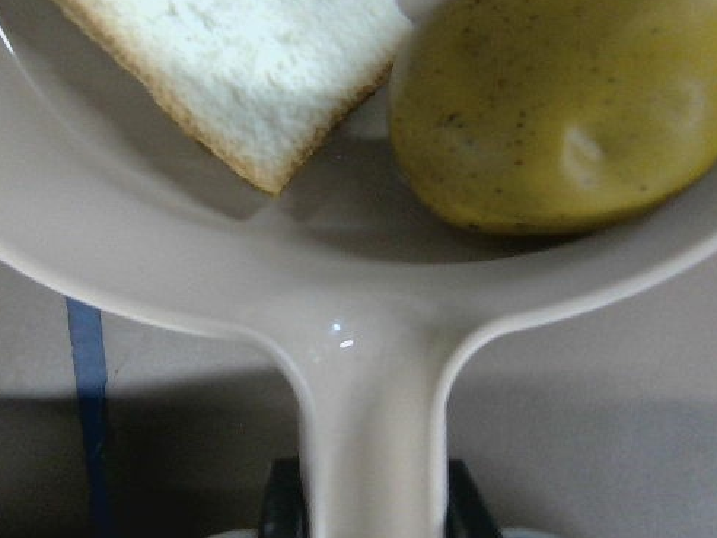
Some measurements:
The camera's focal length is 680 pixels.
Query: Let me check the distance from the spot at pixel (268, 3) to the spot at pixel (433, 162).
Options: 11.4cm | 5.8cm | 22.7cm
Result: 5.8cm
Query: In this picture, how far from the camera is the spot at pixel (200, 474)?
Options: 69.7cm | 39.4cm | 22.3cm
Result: 22.3cm
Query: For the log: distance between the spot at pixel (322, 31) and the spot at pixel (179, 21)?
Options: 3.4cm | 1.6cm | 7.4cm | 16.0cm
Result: 3.4cm
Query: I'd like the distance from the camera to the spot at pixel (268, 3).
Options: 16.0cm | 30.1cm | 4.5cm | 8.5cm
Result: 16.0cm
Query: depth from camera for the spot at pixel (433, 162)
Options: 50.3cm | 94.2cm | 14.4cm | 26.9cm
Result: 14.4cm
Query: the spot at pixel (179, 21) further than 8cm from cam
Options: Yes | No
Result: Yes
